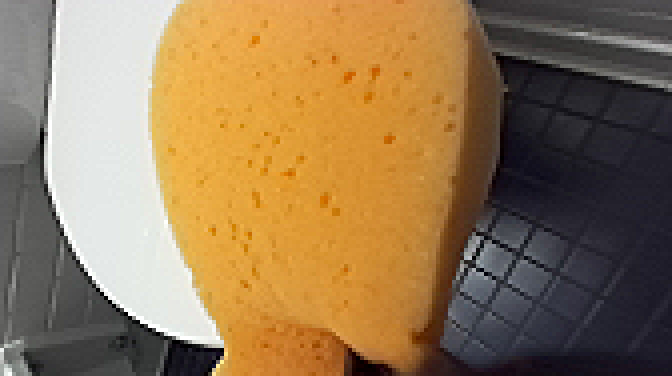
(1) Depth estimate for point (38,86), please. I need it in mm. Leave out the unit.
Solution: 492
(2) Which one is more distant from the lens: point (458,310) or point (634,114)?
Solution: point (458,310)
(3) Compute the depth of point (574,122) in camera coordinates. I need it in mm. Leave out the unit.
Solution: 474
(4) How far does the camera sit from point (542,282) (mm)? Leave out the unit.
Solution: 502
(5) Compute the depth of point (546,114) in camera coordinates. I need it in mm. Leave out the unit.
Solution: 494
(6) depth from camera for point (618,86)
I need it in mm. Leave out the unit.
Solution: 448
